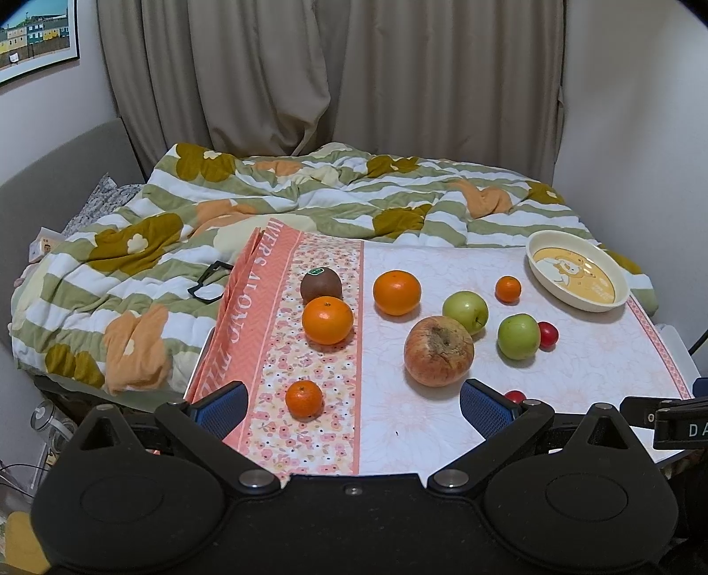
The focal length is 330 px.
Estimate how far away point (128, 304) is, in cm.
71.7
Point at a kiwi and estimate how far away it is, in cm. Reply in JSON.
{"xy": [321, 282], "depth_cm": 40.7}
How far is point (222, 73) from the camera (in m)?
1.08
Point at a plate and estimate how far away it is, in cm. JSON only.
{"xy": [569, 266], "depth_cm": 48.3}
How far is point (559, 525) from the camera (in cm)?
4.1
